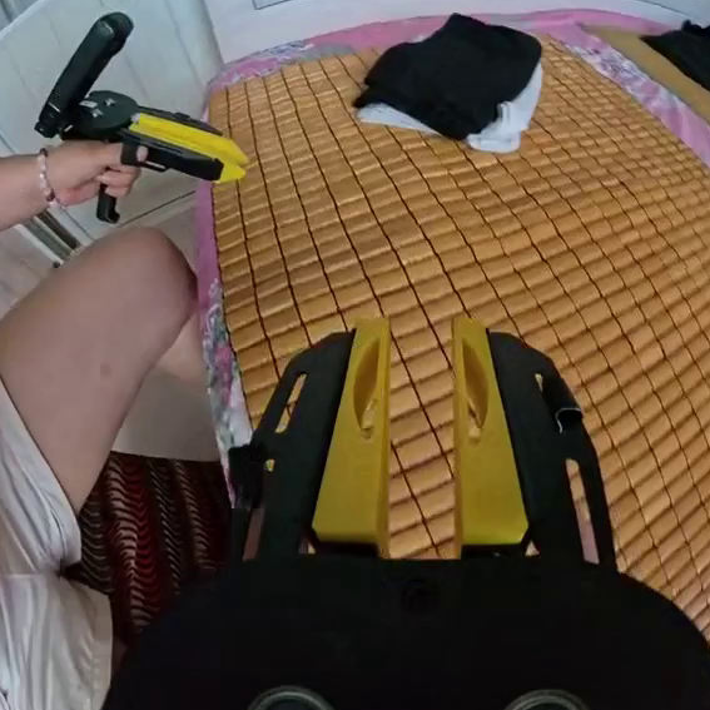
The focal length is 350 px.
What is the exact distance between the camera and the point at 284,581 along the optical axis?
0.168ft

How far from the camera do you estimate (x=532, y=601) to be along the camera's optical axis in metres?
0.042

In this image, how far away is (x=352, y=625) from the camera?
0.044 meters

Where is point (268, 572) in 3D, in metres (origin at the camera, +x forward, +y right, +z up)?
(0.053, -0.016, -0.036)

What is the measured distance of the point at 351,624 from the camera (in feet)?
0.147

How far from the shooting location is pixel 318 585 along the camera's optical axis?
0.050 metres

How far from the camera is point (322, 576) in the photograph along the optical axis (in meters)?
0.051

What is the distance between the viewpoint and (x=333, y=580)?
5.1 cm

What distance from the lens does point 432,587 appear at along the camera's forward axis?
0.048 m

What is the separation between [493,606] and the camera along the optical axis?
0.141ft
